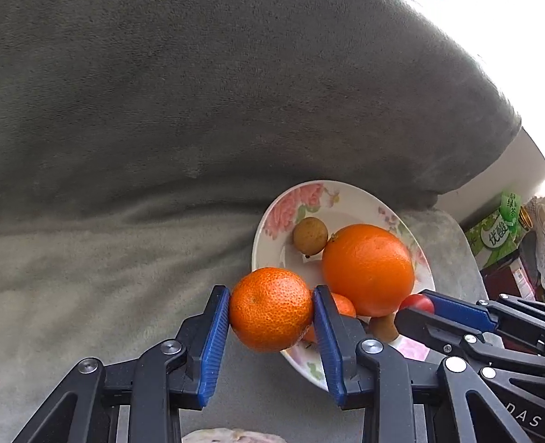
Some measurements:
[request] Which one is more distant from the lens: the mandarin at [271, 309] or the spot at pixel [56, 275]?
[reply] the spot at pixel [56, 275]
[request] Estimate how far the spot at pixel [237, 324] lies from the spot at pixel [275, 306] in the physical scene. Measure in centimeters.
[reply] 1.8 cm
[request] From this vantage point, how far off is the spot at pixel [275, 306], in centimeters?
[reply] 10.6 cm
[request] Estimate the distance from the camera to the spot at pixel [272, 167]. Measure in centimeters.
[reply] 21.5 cm
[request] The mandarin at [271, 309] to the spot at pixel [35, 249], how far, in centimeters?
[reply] 16.4 cm
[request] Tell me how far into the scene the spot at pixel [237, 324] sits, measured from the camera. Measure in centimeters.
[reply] 10.8 cm
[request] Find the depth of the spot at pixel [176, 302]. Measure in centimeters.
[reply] 17.0 cm
